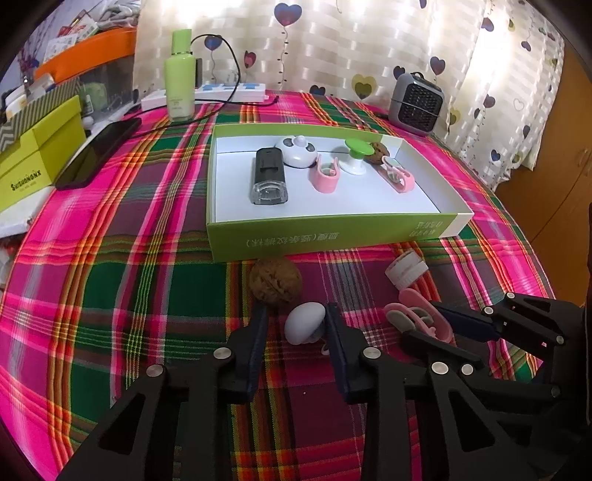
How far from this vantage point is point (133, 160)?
201mm

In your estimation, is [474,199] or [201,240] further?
[474,199]

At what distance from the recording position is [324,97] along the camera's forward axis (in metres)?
0.450

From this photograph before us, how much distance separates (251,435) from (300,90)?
0.612 meters

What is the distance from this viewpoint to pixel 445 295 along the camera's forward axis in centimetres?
15.5

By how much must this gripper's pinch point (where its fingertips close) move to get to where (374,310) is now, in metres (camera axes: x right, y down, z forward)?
(0.052, 0.003, 0.009)

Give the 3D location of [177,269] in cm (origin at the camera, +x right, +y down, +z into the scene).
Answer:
(-7.7, 1.2, 13.5)

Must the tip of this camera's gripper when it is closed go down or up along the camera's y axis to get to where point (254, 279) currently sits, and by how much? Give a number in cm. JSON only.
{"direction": "up", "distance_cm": 2.0}

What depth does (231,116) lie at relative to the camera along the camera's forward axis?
0.295 m

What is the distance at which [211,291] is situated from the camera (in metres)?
0.131

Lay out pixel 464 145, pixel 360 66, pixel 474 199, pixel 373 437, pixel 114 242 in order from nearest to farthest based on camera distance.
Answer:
pixel 373 437
pixel 114 242
pixel 474 199
pixel 360 66
pixel 464 145

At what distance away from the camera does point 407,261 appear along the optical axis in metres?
0.137

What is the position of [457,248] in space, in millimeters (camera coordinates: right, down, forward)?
(168, -4, 193)

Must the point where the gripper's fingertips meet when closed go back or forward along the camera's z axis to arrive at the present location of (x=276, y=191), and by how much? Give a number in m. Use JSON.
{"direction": "forward", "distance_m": 0.040}

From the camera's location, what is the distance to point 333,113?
373 mm

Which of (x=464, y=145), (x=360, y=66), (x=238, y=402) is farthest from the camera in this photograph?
(x=464, y=145)

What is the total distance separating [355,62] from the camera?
0.423 metres

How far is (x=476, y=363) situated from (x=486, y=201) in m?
0.348

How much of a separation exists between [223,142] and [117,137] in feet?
0.567

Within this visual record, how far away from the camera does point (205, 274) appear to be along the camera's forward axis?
0.449 feet

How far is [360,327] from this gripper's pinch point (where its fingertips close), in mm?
42

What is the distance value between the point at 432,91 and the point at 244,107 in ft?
1.245

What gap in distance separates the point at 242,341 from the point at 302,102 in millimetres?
458

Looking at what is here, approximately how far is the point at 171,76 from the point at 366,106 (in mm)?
457

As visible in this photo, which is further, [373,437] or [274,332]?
[274,332]

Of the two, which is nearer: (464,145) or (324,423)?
(324,423)

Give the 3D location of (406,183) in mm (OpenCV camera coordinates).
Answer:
(117, -73, 214)
